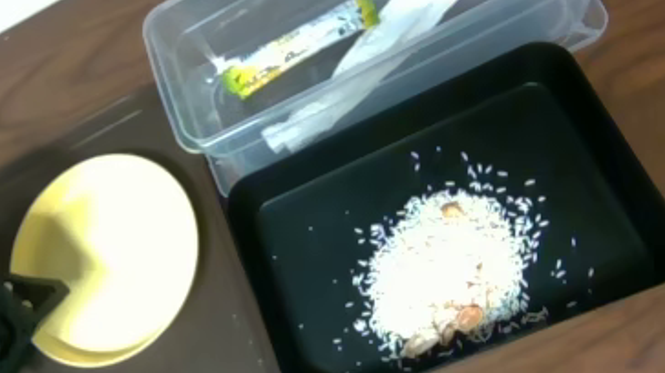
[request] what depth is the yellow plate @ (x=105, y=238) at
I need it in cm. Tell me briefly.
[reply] The yellow plate @ (x=105, y=238) is at a depth of 53.3 centimetres.
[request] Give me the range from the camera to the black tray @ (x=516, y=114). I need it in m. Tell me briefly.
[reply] Along the camera's viewing axis, the black tray @ (x=516, y=114) is 0.446 metres out.
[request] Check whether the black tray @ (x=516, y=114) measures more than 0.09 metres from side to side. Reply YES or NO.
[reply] YES
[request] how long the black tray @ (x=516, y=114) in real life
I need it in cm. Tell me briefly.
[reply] At its longest, the black tray @ (x=516, y=114) measures roughly 27.9 centimetres.
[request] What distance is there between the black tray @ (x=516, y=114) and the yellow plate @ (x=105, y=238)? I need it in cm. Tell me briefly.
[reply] The estimated distance from the yellow plate @ (x=105, y=238) to the black tray @ (x=516, y=114) is 35.7 centimetres.
